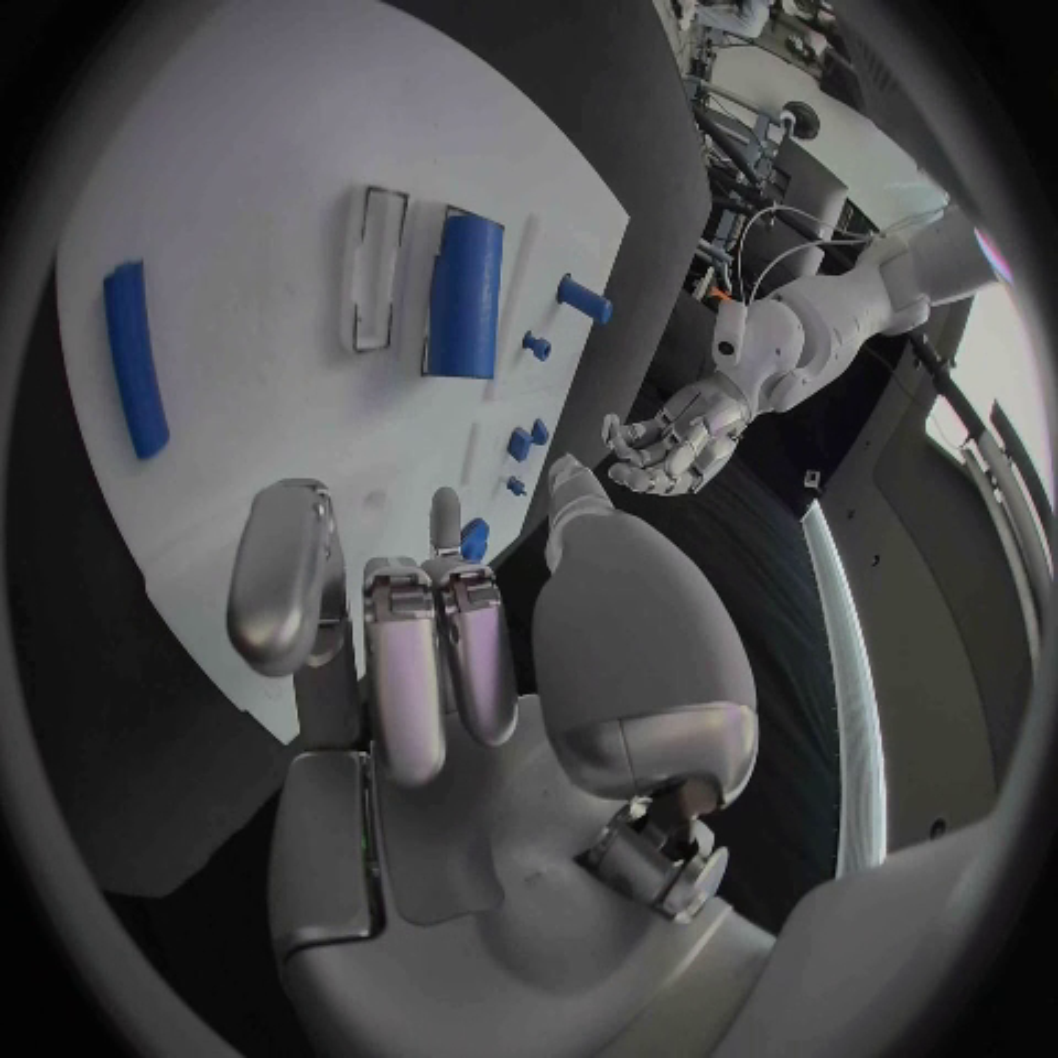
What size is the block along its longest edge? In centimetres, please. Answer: 5.9 cm
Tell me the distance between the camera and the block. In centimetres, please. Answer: 11.3 cm
